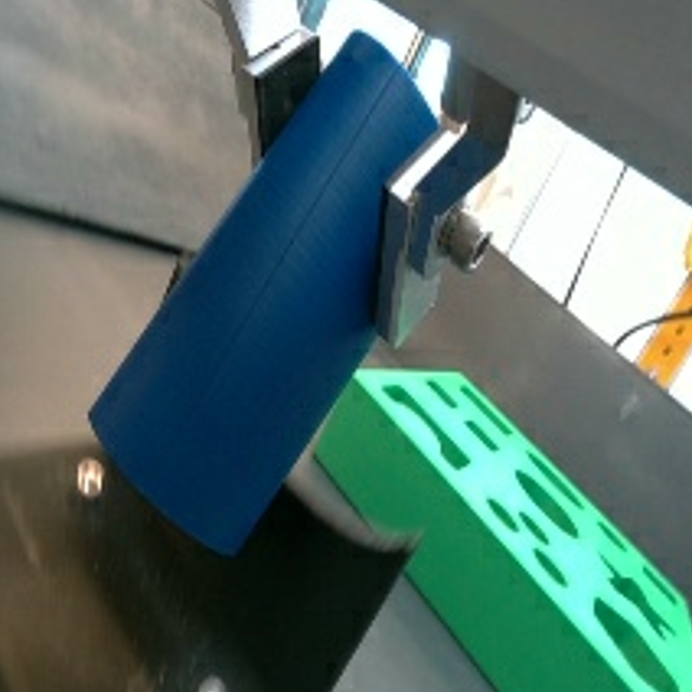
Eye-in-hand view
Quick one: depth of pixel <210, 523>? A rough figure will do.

About 12 centimetres

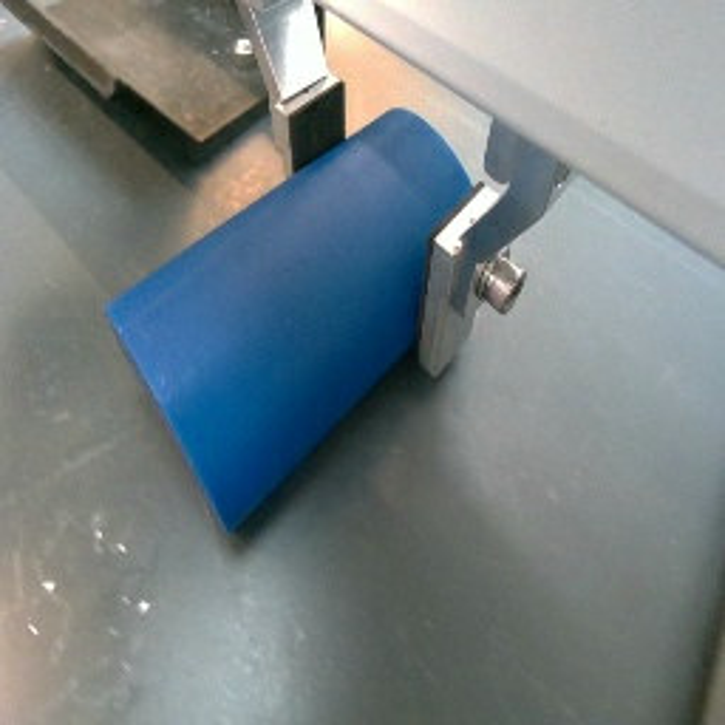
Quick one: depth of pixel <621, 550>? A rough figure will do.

About 12 centimetres

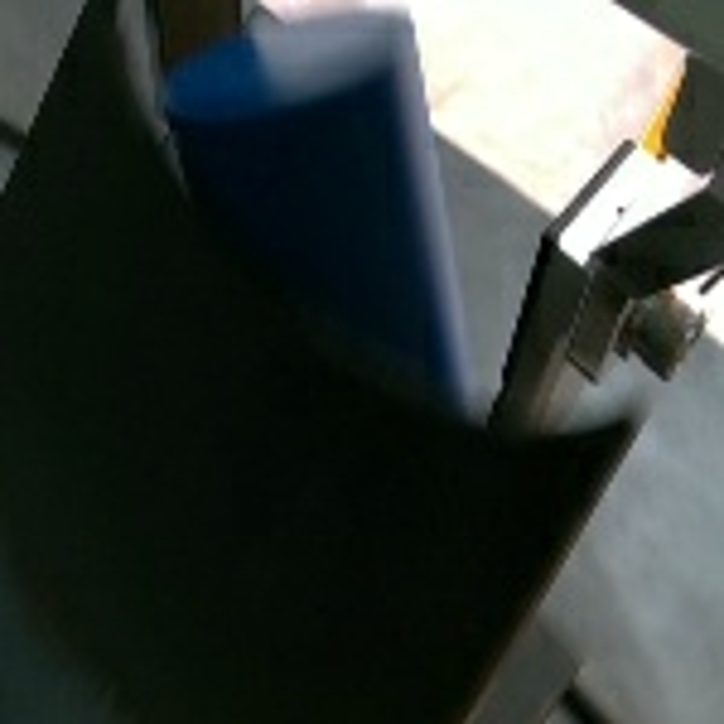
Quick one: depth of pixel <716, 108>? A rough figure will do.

About 9 centimetres

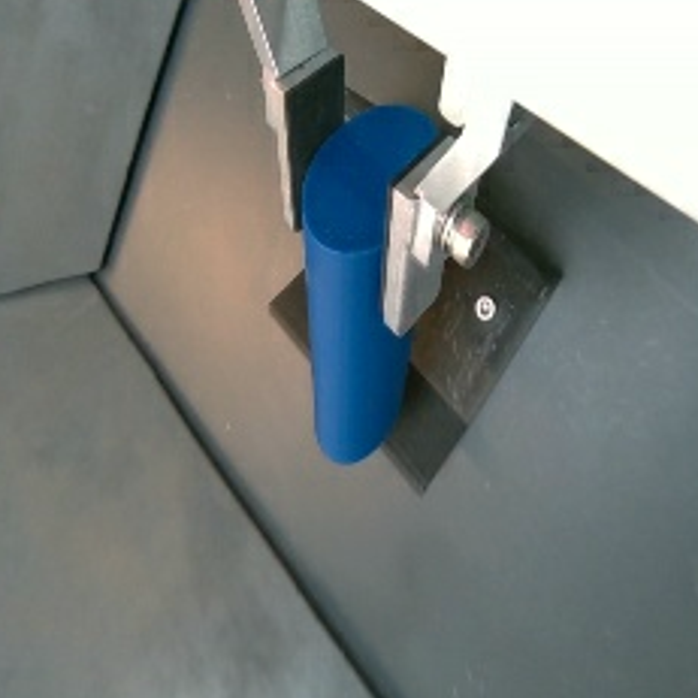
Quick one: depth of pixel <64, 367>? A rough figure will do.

About 38 centimetres

